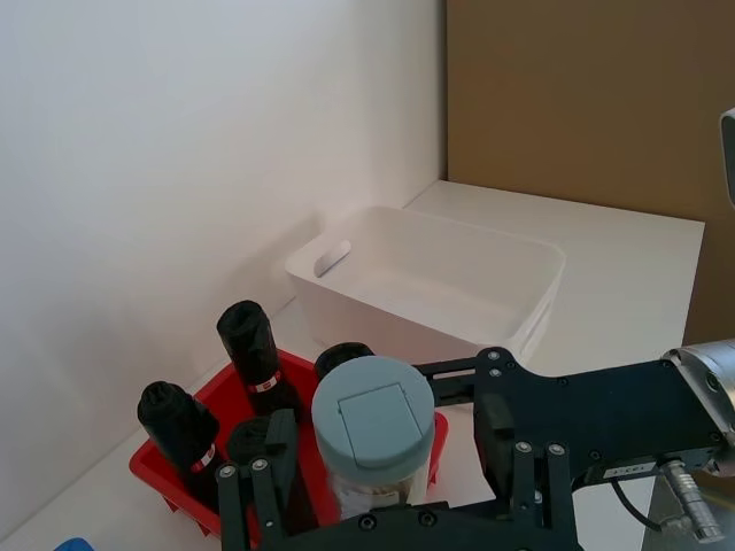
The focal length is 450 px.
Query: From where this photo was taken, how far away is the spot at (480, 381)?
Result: About 22 centimeters
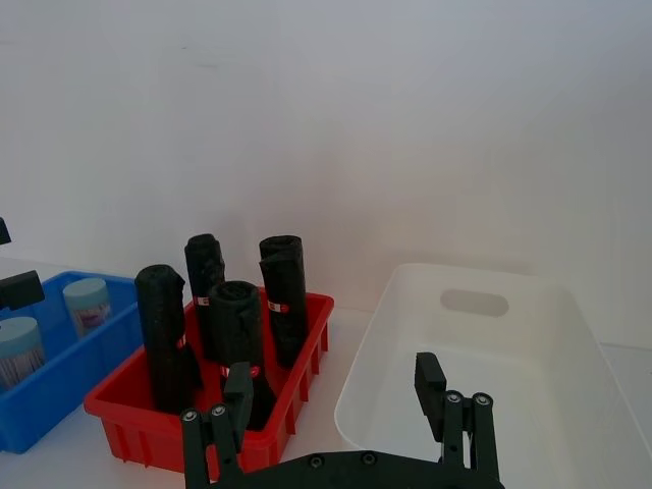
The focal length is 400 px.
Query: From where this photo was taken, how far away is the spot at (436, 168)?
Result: About 52 centimeters
